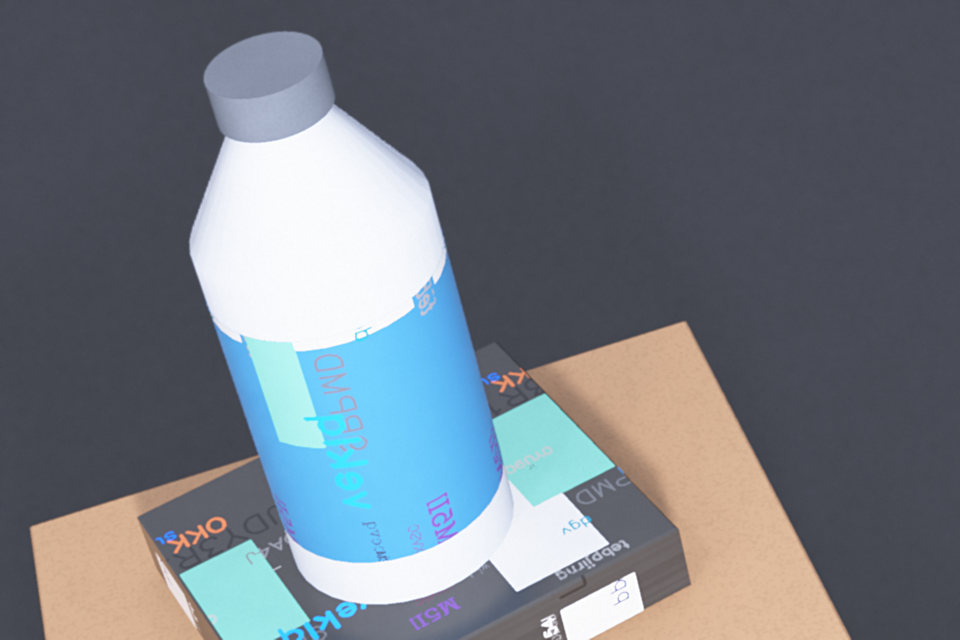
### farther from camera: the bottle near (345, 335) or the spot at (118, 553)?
spot at (118, 553)

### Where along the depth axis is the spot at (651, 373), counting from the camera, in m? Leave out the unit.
0.807

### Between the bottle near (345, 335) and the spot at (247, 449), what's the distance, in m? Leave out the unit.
0.440

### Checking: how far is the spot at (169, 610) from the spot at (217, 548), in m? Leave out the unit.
0.030

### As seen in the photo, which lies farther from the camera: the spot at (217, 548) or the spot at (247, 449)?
spot at (247, 449)

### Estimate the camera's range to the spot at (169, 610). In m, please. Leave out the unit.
0.767

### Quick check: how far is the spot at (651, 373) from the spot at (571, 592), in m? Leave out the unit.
0.116

